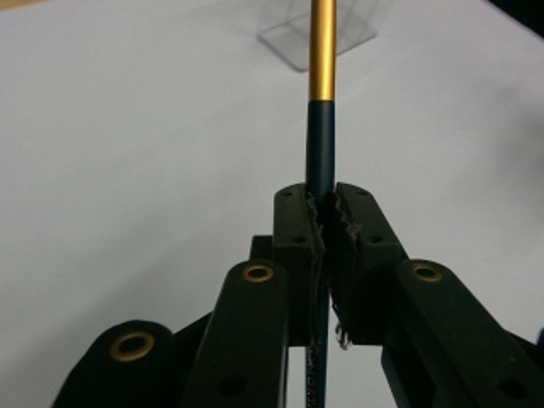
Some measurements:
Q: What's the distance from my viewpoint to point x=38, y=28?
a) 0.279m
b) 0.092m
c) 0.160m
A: a) 0.279m
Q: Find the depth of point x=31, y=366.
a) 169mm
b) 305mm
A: a) 169mm
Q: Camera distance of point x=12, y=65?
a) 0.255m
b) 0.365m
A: a) 0.255m
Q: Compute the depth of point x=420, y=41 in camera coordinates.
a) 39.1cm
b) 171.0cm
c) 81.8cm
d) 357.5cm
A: a) 39.1cm
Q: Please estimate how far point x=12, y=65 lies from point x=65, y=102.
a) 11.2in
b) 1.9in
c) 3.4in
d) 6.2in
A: b) 1.9in
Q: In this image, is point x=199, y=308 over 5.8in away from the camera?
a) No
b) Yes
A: b) Yes
